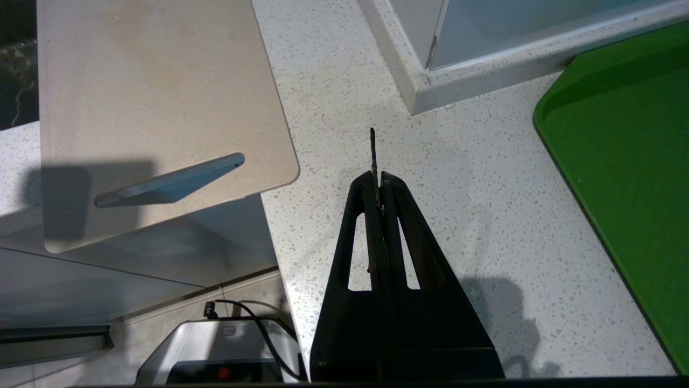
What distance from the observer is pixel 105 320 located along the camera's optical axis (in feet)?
3.140

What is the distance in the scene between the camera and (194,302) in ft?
3.548

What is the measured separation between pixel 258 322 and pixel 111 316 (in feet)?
1.250

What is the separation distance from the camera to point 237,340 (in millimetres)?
979

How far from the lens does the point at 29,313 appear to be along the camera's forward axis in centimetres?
68.7

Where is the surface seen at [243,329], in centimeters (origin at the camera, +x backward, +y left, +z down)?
(-99.3, 29.7, 38.3)

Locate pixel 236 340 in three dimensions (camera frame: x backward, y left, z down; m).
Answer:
(-0.978, 0.312, 0.409)

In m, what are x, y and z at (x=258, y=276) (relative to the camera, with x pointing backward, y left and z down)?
(-1.101, 0.281, 0.256)

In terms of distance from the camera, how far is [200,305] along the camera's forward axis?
42.37 inches

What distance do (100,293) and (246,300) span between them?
0.434 meters

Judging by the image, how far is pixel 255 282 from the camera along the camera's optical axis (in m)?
1.093

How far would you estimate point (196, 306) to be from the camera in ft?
3.532

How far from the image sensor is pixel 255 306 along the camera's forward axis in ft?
3.493

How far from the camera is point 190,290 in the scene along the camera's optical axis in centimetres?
96.9
